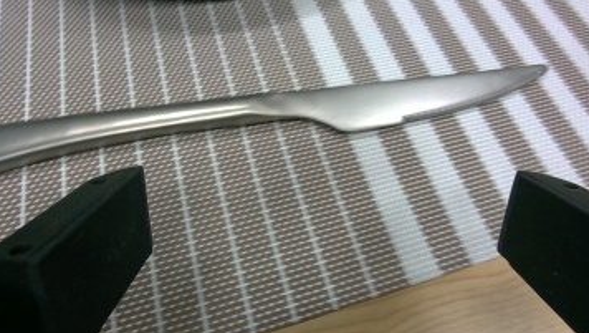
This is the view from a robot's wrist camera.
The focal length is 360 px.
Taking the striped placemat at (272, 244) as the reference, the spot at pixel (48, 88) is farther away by 2cm.
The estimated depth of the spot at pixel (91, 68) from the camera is 14cm.
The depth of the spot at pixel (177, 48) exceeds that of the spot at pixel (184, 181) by 3cm.
